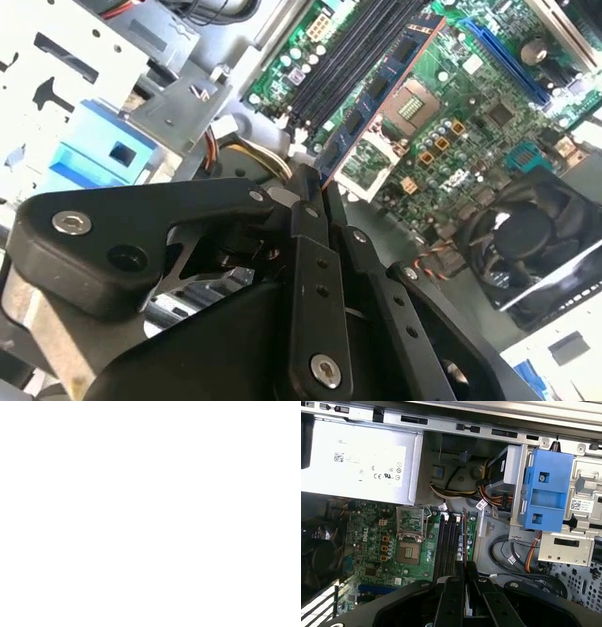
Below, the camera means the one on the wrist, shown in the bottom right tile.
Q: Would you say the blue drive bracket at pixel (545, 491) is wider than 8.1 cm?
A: nope
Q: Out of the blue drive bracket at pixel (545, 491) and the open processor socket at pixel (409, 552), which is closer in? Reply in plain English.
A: Of the blue drive bracket at pixel (545, 491) and the open processor socket at pixel (409, 552), the shallower in depth is the blue drive bracket.
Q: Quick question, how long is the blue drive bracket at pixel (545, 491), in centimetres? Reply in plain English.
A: Measured end to end, the blue drive bracket at pixel (545, 491) is approximately 8.1 cm.
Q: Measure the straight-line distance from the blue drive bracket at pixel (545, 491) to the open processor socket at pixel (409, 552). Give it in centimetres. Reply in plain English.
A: The straight-line distance between the blue drive bracket at pixel (545, 491) and the open processor socket at pixel (409, 552) is 25.5 cm.
